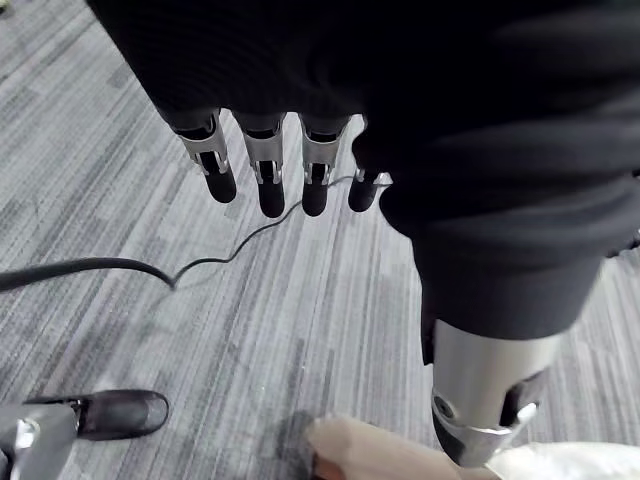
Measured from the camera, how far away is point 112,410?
478 mm

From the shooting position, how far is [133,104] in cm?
71.6

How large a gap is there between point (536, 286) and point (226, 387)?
1.947 feet

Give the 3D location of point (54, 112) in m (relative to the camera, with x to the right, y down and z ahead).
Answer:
(-0.590, -0.295, 0.646)

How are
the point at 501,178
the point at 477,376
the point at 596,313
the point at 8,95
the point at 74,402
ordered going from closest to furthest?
the point at 501,178 → the point at 477,376 → the point at 74,402 → the point at 8,95 → the point at 596,313

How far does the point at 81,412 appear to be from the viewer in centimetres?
46.8

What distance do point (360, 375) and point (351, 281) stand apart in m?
0.210

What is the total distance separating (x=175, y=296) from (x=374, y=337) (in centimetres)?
42.9

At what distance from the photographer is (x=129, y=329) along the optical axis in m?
0.537

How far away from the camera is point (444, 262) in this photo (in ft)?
0.217

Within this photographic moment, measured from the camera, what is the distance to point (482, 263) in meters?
0.061

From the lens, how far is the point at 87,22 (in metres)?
0.764

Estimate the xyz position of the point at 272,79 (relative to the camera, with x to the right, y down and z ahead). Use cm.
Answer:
(-1.3, -4.0, 7.0)

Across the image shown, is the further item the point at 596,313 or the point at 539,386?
the point at 596,313

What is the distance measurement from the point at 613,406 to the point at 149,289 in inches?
51.51

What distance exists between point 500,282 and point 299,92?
2.50 inches

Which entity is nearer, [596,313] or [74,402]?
[74,402]

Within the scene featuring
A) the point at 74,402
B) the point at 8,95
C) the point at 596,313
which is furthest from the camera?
the point at 596,313

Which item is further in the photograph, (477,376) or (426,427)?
(426,427)

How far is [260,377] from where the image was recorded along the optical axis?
577mm

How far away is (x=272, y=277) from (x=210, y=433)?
0.988 ft

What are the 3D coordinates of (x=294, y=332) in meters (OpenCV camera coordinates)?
(-0.072, 0.173, 0.630)

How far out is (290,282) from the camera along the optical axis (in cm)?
67.1
